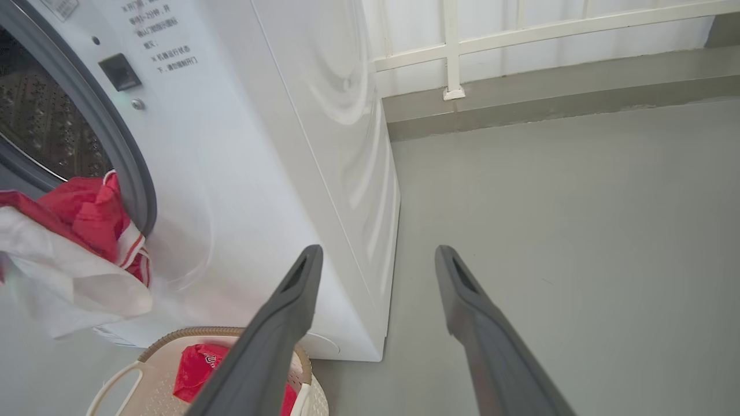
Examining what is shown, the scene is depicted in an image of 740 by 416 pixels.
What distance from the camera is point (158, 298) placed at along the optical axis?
1.310 feet

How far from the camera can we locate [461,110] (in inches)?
39.01

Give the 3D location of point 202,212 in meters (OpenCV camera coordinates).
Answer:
(-0.163, -0.020, 0.270)

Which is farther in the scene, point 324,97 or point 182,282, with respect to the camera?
point 182,282

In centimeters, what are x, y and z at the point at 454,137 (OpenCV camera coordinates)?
(29.6, -34.6, 100.9)

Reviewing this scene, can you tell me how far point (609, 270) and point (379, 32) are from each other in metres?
1.035

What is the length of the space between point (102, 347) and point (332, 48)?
87.0cm

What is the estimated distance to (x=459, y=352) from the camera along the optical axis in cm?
47.6

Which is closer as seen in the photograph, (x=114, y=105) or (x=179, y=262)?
(x=114, y=105)

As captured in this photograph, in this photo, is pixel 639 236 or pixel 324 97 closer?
pixel 324 97

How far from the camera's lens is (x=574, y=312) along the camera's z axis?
47.5cm

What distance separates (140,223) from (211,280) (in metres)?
0.100

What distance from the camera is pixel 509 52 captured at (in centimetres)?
106.7

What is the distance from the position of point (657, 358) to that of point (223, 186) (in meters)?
0.605

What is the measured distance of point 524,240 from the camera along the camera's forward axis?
24.10 inches

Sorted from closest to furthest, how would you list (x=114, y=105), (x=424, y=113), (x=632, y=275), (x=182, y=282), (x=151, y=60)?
(x=151, y=60)
(x=114, y=105)
(x=182, y=282)
(x=632, y=275)
(x=424, y=113)

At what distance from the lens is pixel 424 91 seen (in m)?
1.182

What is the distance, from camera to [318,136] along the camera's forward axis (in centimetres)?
27.7

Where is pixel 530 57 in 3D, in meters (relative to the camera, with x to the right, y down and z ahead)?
(0.615, -0.686, 1.066)

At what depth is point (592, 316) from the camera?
461 mm

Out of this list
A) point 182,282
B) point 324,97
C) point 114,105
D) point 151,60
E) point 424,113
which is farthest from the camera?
point 424,113

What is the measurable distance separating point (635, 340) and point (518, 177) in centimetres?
47.1

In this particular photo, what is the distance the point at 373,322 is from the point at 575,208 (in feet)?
1.787
